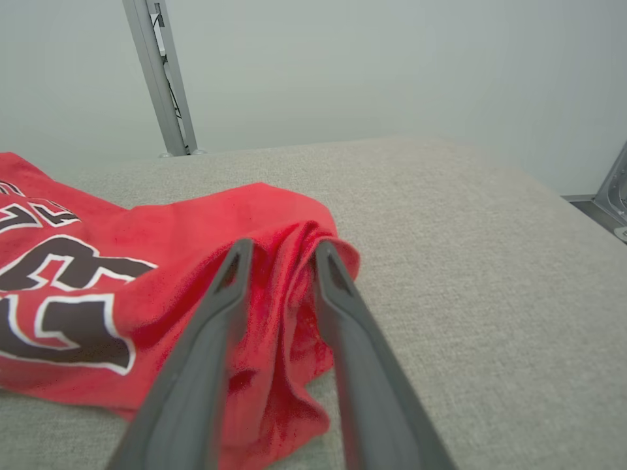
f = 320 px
**camera distance: point <586, 387> less than point <97, 279>? True or false?**
False.

**Tell me the distance from the viewpoint to point <585, 19>.**
57.7 cm.

**Of the two, point <91, 263> and point <70, 34>, which one is farther back?**
Point <70, 34>.

**What's the range from the camera to point <396, 330>?**
17.3 cm.

**How far away does point <45, 94> sit from the point where this was shot?**
51.8 cm.

